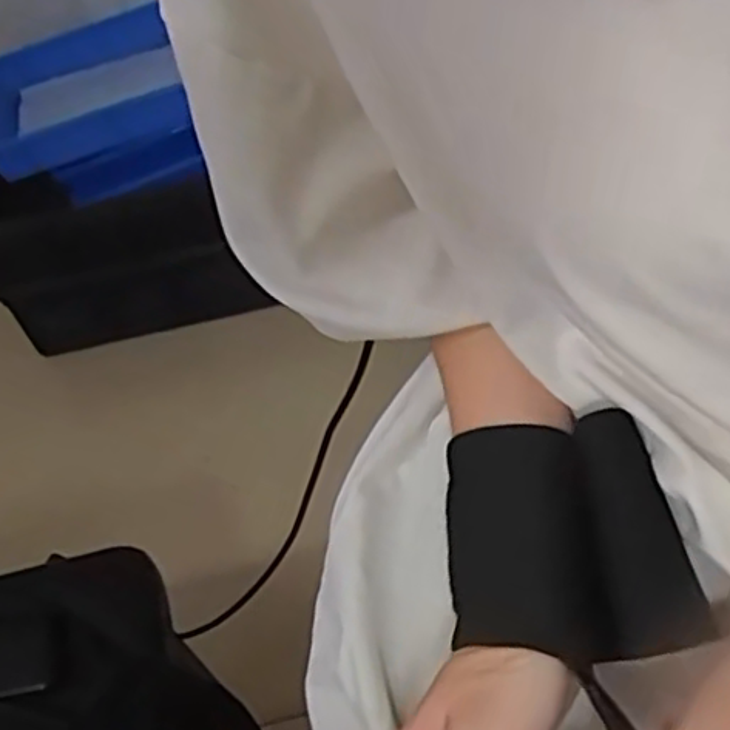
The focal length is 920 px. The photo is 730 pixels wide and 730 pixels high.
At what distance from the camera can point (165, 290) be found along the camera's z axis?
150.8cm

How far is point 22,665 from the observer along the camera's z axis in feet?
2.091

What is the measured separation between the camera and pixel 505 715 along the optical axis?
28.4 cm

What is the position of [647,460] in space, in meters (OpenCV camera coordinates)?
(0.098, 0.033, 0.312)

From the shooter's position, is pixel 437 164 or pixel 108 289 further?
pixel 108 289

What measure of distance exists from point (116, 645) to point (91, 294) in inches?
36.05

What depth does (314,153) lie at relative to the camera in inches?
12.92

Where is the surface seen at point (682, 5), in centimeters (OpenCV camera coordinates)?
(6.5, -7.3, 19.0)

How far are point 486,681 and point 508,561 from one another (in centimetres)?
5.2

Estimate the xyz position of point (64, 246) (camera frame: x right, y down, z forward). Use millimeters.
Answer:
(-439, -171, 1410)

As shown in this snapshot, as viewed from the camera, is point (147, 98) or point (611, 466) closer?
point (611, 466)

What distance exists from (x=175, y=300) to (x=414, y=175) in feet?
4.180

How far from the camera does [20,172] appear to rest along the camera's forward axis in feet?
4.603

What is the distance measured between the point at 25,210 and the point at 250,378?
15.76 inches

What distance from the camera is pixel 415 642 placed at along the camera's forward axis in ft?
1.259

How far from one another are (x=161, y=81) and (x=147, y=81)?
0.077 feet

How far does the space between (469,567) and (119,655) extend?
371mm

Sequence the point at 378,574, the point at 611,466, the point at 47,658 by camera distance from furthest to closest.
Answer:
the point at 47,658 > the point at 378,574 > the point at 611,466

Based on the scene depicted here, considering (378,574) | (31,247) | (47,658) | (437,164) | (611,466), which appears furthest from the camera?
(31,247)

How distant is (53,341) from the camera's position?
1491 mm

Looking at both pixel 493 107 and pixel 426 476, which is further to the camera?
pixel 426 476

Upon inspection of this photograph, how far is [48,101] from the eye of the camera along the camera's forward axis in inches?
59.35

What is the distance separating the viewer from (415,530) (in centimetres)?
40.8
